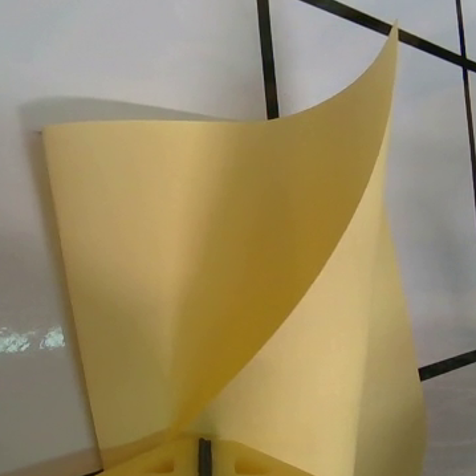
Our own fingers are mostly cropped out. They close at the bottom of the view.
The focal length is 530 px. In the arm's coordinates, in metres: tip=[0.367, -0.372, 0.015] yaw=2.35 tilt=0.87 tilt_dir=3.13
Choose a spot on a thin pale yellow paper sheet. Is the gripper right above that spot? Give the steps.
Thin pale yellow paper sheet: at (228, 252)
Where the gripper would land: (187, 462)
Offset right in the picture ≈ 0.007 m
Offset up in the picture ≈ 0.040 m
Picture right, in the arm's axes = (cos(yaw), sin(yaw)) = (cos(2.35), sin(2.35)) = (-0.703, 0.711)
Picture up, in the arm's axes = (-sin(yaw), cos(yaw)) = (-0.711, -0.703)
Move = offset right · picture right + offset up · picture up = 0.007 · (-0.703, 0.711) + 0.040 · (-0.711, -0.703) = (-0.033, -0.023) m
New position = tip + move = (0.367, -0.372) + (-0.033, -0.023) = (0.334, -0.395) m
Distance to move = √((-0.033)² + (-0.023)²) = 0.040 m
Lined up (within 0.02 m)? 0.040 ≥ 0.02, so no
